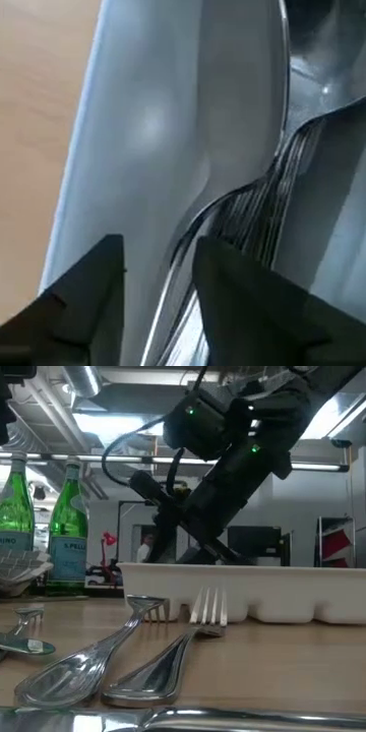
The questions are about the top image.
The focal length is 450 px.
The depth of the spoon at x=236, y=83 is 11.2 cm.
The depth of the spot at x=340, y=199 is 10.5 cm.
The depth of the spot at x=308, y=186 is 10.8 cm.
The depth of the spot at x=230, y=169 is 11.4 cm.
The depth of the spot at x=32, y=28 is 16.9 cm.
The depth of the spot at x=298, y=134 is 10.8 cm.
